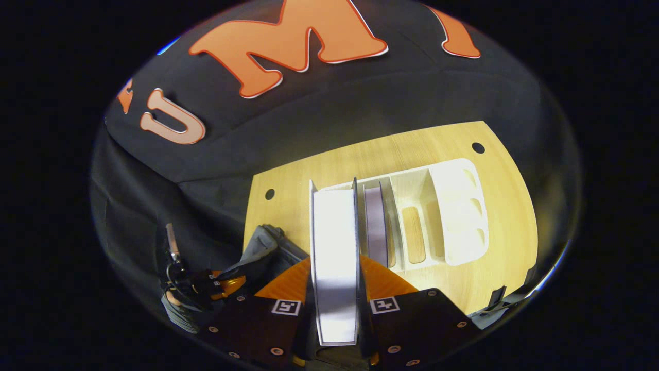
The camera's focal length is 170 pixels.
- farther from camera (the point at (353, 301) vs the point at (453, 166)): point at (453, 166)
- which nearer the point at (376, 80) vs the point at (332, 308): point at (332, 308)
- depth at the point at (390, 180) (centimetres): 32.1
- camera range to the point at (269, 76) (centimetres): 26.4
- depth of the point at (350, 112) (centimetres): 41.9
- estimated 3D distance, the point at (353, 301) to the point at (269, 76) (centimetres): 44.1
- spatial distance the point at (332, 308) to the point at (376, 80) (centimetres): 45.7
